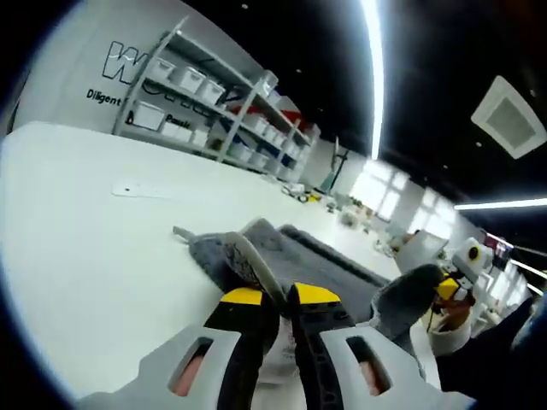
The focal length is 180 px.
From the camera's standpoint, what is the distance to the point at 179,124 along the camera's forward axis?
2207 millimetres

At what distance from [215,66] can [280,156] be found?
7.421 ft

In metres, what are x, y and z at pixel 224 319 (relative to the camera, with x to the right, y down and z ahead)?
(-0.025, 0.055, 0.071)

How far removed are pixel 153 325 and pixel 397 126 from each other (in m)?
4.490

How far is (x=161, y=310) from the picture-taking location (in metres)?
0.106

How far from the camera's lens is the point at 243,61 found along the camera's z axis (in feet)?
7.939

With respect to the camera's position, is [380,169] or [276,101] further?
[380,169]

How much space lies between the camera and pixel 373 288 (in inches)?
12.48

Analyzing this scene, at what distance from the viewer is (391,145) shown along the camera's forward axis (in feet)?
13.510

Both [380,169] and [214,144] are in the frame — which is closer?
[214,144]

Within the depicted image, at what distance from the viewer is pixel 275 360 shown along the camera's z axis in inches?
4.30

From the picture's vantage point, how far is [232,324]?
0.223 ft

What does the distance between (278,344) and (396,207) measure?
6.477 metres

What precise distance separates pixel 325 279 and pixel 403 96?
3.361 m

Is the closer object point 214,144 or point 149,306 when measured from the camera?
point 149,306

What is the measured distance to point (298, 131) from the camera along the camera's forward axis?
12.577 feet

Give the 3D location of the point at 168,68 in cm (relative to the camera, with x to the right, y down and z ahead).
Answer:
(-116.8, -145.9, 128.2)

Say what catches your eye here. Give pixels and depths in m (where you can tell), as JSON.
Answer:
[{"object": "grey fluffy towel", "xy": [320, 260], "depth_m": 0.352}, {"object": "white bench", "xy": [94, 247]}]
